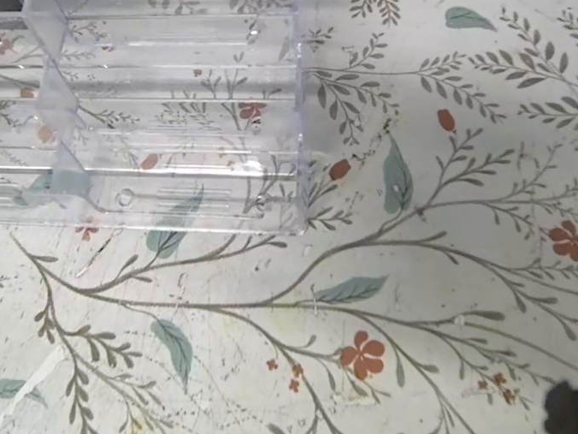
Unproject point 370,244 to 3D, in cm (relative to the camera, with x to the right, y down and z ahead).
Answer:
(3.3, 0.8, 24.1)

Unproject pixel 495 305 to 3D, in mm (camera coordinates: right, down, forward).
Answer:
(79, 29, 232)

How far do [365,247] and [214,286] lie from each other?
63mm

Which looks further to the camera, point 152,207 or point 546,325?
point 152,207

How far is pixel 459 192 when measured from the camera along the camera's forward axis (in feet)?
0.793

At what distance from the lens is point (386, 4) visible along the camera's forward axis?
0.860 ft

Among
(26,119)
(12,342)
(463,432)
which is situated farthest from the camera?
(26,119)

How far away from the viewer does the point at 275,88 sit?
10.18 inches

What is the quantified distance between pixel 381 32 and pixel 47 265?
177 mm

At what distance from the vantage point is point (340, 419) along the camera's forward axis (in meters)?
0.230

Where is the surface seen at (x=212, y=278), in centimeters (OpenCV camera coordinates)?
(-3.2, 2.1, 24.4)

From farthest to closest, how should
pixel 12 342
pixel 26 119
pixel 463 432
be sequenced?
pixel 26 119, pixel 12 342, pixel 463 432

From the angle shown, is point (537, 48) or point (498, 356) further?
point (537, 48)

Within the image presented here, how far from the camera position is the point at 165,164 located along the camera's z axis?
0.257 metres

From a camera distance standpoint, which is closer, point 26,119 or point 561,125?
point 561,125

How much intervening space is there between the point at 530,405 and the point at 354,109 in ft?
0.407

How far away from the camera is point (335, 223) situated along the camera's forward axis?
244 millimetres

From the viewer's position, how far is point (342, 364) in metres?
0.233

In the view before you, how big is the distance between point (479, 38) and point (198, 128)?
0.134 meters

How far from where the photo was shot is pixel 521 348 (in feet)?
0.749

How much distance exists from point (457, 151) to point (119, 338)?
157 millimetres

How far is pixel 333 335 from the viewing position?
23.6 cm

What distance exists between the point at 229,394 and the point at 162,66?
137mm
